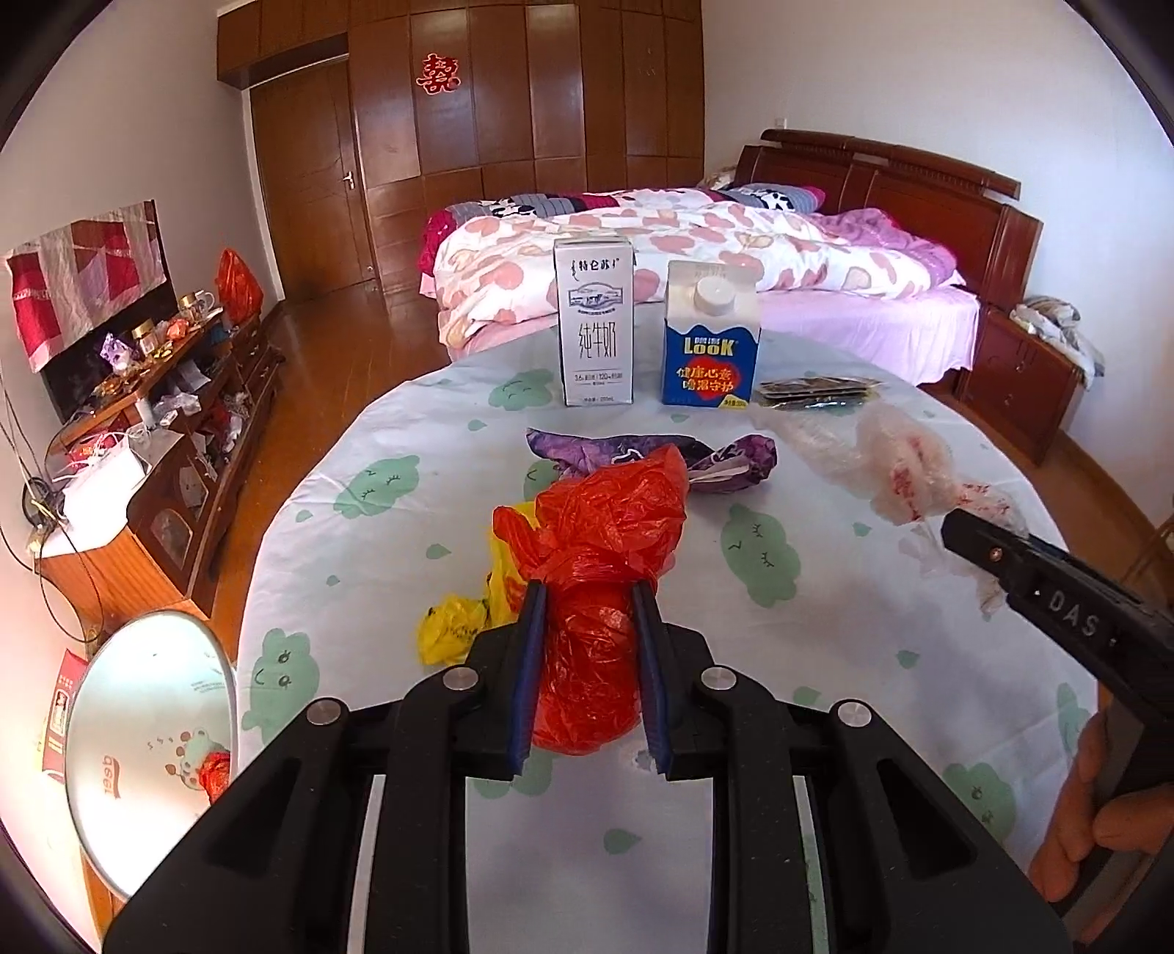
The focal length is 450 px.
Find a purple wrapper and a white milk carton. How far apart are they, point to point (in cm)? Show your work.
Purple wrapper: pixel (585, 453), depth ≈ 25.3 cm
White milk carton: pixel (593, 323), depth ≈ 31.4 cm
Difference in the image plane ≈ 9.9 cm
Depth difference = 31.4 − 25.3 = 6.1 cm
Distance = √(difference in the image plane² + depth difference²) = √(9.9² + 6.1²) = 11.6 cm
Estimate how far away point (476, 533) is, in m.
0.257
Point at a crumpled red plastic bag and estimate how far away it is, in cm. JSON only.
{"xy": [602, 543], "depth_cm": 12.3}
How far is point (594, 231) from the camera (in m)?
1.071
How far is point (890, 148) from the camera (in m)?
1.444
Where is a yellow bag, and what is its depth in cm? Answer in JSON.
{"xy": [455, 620], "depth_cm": 18.8}
